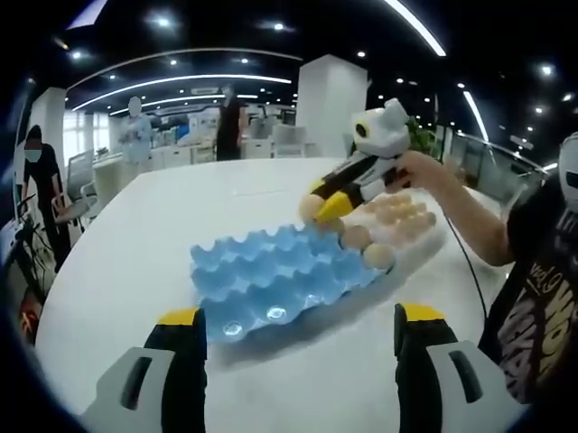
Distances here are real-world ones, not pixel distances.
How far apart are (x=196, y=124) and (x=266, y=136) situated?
215.0 centimetres

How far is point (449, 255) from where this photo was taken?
0.284m

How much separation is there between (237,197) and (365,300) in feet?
1.307

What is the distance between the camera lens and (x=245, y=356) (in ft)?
0.436

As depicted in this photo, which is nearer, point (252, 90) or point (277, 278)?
point (277, 278)

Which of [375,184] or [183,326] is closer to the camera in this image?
[183,326]

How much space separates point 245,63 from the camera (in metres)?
3.116

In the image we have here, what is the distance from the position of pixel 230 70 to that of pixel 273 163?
414.6cm

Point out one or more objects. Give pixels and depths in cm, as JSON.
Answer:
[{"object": "white tray", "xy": [408, 231], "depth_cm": 28.9}, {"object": "blue egg tray", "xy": [271, 275], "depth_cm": 19.6}]

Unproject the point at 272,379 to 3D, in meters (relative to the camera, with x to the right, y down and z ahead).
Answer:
(-0.020, 0.132, 0.117)

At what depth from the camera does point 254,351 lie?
0.139m

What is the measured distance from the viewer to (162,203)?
42.3 centimetres

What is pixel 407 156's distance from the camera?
0.229 metres

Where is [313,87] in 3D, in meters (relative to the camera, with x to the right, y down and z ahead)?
(0.340, -2.545, 3.032)

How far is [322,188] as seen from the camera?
10.87 inches

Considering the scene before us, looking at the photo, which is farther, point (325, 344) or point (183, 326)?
point (325, 344)

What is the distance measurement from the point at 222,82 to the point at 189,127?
1.771 meters

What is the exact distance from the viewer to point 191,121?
12.322 feet
